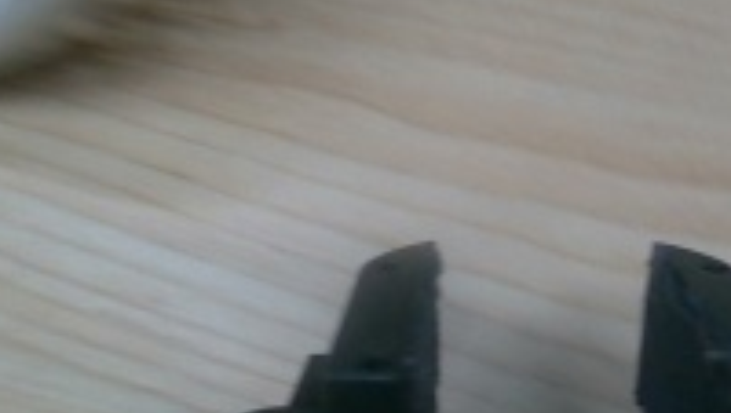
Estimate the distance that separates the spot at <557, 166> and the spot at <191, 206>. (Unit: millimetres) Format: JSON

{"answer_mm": 68}

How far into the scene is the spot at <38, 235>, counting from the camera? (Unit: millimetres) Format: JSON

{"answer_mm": 150}

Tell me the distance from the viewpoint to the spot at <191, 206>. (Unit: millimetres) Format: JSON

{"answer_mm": 151}

